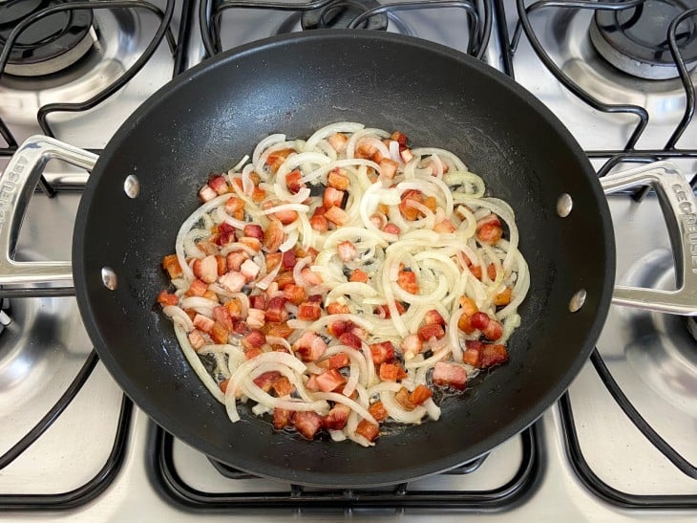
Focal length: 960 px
Query: Please compute the straight-line distance between the pan rim at (340, 477) and the black cast iron grate at (345, 498). (in mm)
Result: The distance is about 48 mm.
Query: Which one is closer to the lens, the point at (105, 114) or the black cast iron grate at (345, 498), in this image?
Result: The nearer one is the black cast iron grate at (345, 498).
Query: Tell me if the pan rim is farther away than the point at (354, 384).
Result: No
Query: Check whether the distance from the camera to the point at (396, 20) exceeds 400 mm.
Result: Yes
Query: The point at (354, 384) to the point at (105, 114), how far, in mm?
Result: Looks like 261 mm.
Query: Find the distance between the point at (622, 317) and the camera. (in mm)
Result: 601 mm.
